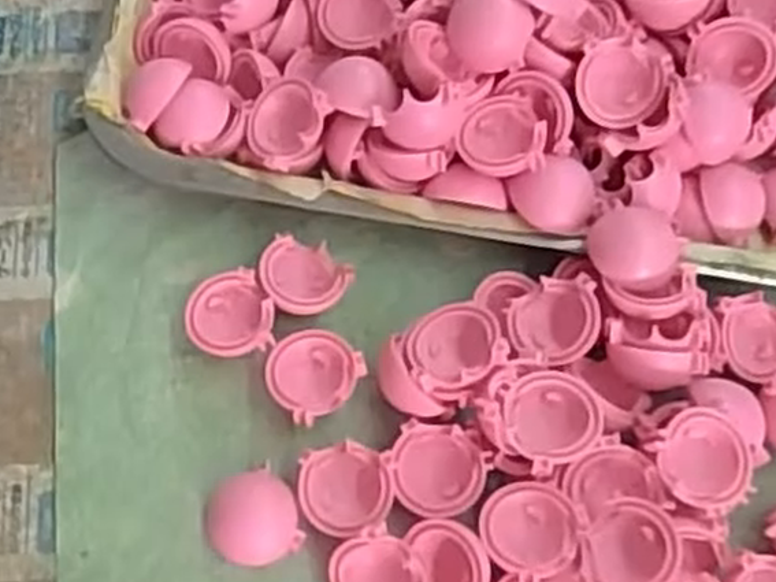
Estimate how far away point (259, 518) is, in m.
0.333
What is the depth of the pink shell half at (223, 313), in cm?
36.1
